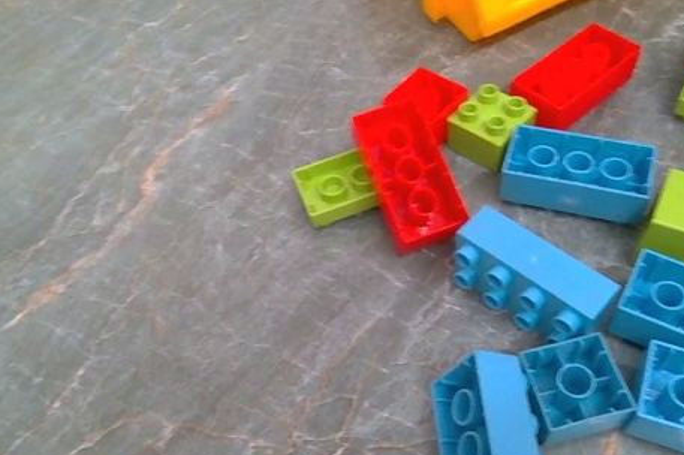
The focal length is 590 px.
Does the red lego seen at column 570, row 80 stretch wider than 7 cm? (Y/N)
N.
